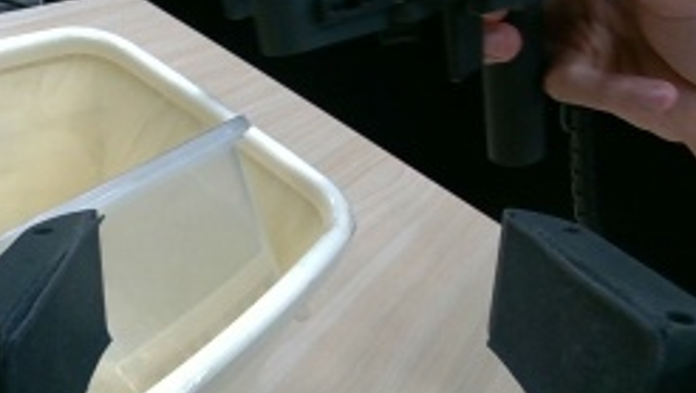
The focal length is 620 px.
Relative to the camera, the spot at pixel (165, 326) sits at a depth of 17.9 cm.
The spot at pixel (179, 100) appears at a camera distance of 26.4 cm.
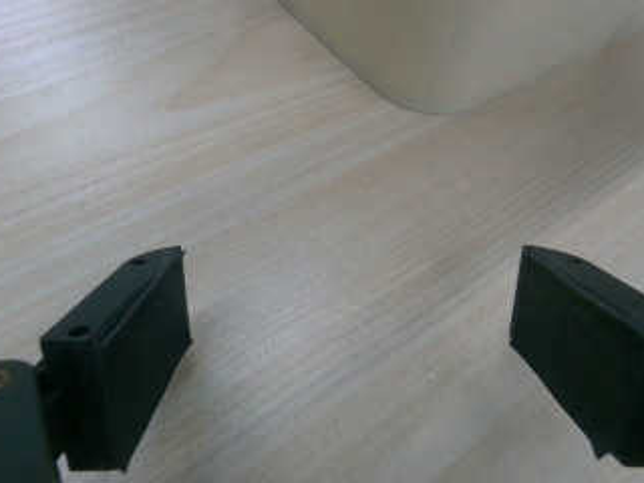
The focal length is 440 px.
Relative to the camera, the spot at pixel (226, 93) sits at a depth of 15.5 cm.
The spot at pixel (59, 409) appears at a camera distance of 6.3 cm.
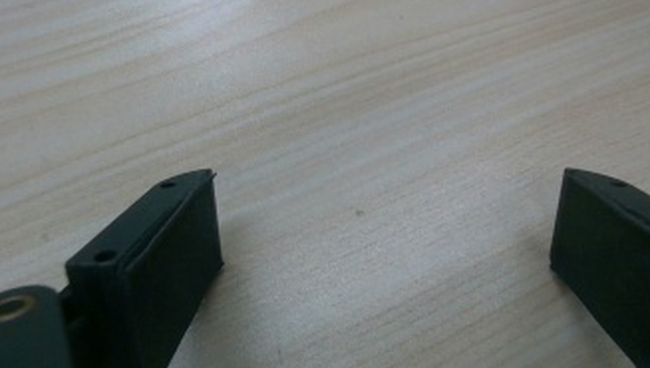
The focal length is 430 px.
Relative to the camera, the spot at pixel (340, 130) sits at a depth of 12.2 cm.
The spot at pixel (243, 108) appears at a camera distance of 12.7 cm.
